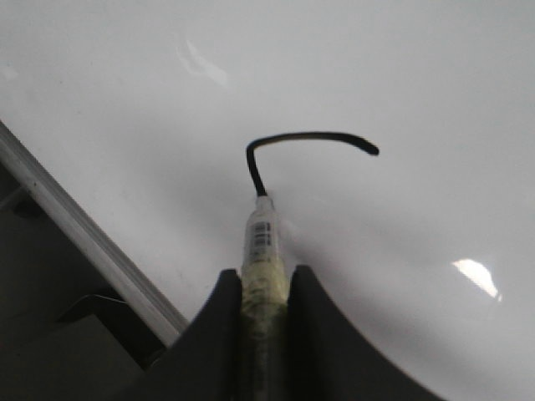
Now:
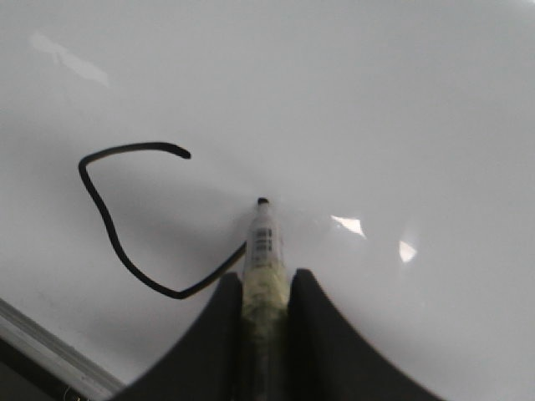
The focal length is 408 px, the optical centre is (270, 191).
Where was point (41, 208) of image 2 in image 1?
[188, 180]
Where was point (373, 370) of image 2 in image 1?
on the gripper
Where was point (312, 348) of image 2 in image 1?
on the gripper
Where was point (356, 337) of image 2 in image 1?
on the gripper
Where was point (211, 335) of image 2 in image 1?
on the gripper
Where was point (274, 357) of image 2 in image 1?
on the gripper
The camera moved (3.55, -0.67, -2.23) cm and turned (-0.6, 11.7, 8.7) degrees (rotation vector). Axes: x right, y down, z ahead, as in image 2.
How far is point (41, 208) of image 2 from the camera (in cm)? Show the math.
Match in image 1: (188, 180)
Lens distortion: small
Corrected for the turn = (188, 180) rotated by (0.6, -11.7, -8.7) degrees = (95, 195)
Parallax in x = 95 - 41 = 54 px
Pixels from centre = 95 - 270 = -175 px
Depth = (focal length × move right - pixels from centre × move ahead) / parallax = (408 × 3.55 - (-175) × (-2.23)) / 54 = (1448.4 - 390.25) / 54 = 1058.15 / 54 = 19.6 cm
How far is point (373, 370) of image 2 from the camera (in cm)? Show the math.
Match in image 1: it moves with the camera, so can't triangulate
Estimated depth ≈ 7.0 cm
